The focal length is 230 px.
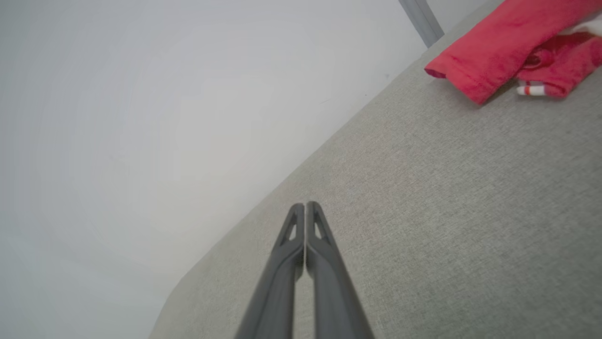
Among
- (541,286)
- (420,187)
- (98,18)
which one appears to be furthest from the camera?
(98,18)

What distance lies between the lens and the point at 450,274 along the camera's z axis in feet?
0.506

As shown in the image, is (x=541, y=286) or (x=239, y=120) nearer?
(x=541, y=286)

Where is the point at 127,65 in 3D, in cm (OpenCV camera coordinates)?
(-34.9, -20.5, 46.1)

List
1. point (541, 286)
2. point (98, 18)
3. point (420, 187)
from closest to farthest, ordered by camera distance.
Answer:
point (541, 286), point (420, 187), point (98, 18)

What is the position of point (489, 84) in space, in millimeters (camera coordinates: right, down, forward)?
(168, -73, 202)

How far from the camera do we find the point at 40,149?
50.2 centimetres

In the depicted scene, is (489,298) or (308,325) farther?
(308,325)

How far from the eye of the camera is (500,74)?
195 mm

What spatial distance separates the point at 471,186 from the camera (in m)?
0.177

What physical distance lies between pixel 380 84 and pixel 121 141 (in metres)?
0.620

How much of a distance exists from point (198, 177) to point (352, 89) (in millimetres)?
439

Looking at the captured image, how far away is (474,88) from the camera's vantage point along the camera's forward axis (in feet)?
0.683

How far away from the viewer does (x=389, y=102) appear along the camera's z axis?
0.342 metres

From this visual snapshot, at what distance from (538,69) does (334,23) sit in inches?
16.39

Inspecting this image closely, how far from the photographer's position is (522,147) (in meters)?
0.167

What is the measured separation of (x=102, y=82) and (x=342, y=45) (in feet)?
1.689

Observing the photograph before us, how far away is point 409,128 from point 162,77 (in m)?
0.491

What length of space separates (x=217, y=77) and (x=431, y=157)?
0.461 meters

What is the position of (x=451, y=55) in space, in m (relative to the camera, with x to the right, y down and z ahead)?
(0.161, -0.118, 0.245)

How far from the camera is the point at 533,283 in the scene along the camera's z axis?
0.402ft

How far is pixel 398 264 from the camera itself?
0.604 ft

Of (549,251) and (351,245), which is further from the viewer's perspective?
(351,245)
